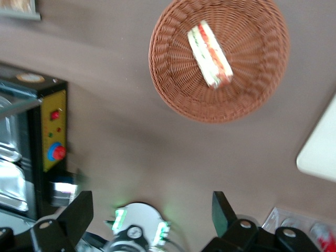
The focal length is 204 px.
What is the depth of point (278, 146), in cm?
55.1
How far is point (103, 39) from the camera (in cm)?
51.7
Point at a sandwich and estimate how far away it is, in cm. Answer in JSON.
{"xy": [210, 53], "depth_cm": 40.0}
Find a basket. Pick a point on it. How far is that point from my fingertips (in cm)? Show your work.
Where the fingertips would meet: at (154, 193), depth ≈ 16.3 cm
Basket: at (173, 88), depth ≈ 51.0 cm
Forward = object depth − fingertip depth = 51.0 − 16.3 = 34.7 cm
Right of the fingertips ≈ 2.2 cm
Down from the fingertips ≈ -15.2 cm
Total distance = √(forward² + right² + down²) = √(34.7² + 2.2² + (-15.2)²) = 37.9 cm
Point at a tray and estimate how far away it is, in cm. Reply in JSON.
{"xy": [320, 152], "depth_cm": 53.5}
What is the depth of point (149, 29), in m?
0.49
